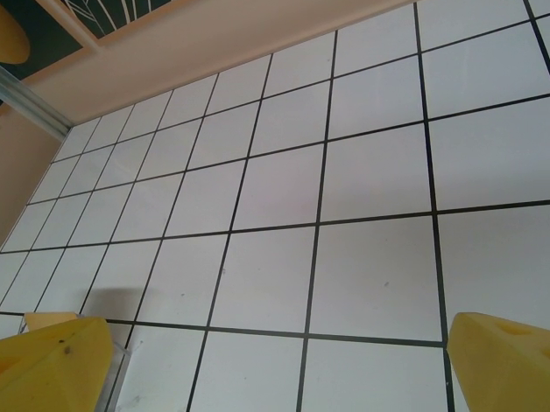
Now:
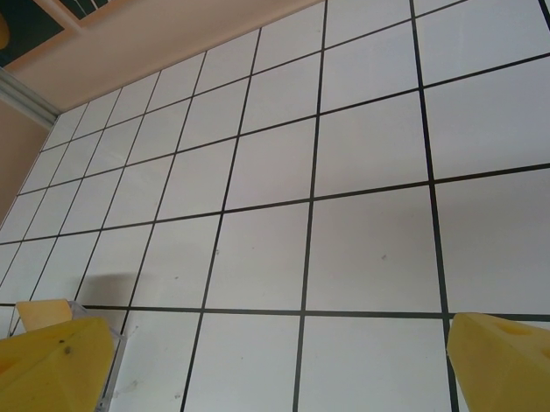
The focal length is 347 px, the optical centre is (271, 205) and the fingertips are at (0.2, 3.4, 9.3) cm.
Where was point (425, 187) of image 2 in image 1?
[428, 217]
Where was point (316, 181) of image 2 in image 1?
[322, 206]
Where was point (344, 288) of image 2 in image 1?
[347, 312]
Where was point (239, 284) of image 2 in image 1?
[244, 304]
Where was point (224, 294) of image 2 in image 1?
[229, 313]
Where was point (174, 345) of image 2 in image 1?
[178, 362]
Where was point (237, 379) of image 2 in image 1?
[240, 398]
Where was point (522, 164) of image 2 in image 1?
[522, 198]
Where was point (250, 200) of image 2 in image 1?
[257, 222]
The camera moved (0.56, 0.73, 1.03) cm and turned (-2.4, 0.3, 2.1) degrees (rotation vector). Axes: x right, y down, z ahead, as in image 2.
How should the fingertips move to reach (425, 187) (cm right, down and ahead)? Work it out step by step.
In image 1: (428, 217)
Lens distortion: small
With the camera's turn undone = (428, 217) rotated by (2.4, -0.3, -2.1) degrees = (426, 197)
Shift in y = 197 - 187 = 10 px
Pixels from centre = 197 - 205 = -8 px
Depth = (focal length × move down - pixels from centre × move ahead) / shift = (347 × 0.73 - (-8) × 1.03) / 10 = (253.31 - (-8.24)) / 10 = 261.55 / 10 = 26.2 cm
Right of the camera = (x - centre x) × depth / focal length = (425 - 271) × 26.2 / 347 = 11.6 cm
Down from the camera = (y - centre y) × depth / focal length = (187 - 205) × 26.2 / 347 = -1.4 cm
Offset = (right, down, depth) - fingertips = (11.6, -1.4, 26.2) - (0.2, 3.4, 9.3) = (11.4, -4.8, 16.9) cm
Between the fingers? no
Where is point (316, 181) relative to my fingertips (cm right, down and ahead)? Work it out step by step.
In image 1: (322, 206)
Lens distortion: small
With the camera's turn undone = (322, 206) rotated by (2.4, -0.3, -2.1) degrees = (320, 190)
Shift in y = 190 - 181 = 9 px, too small to triangulate
Depth ≈ 31.8 cm
Right of the camera = (x - centre x) × depth / focal length = (316 - 271) × 31.8 / 347 = 4.1 cm
Down from the camera = (y - centre y) × depth / focal length = (181 - 205) × 31.8 / 347 = -2.2 cm
Offset = (right, down, depth) - fingertips = (4.1, -2.2, 31.8) - (0.2, 3.4, 9.3) = (3.9, -5.6, 22.5) cm
Between the fingers? no
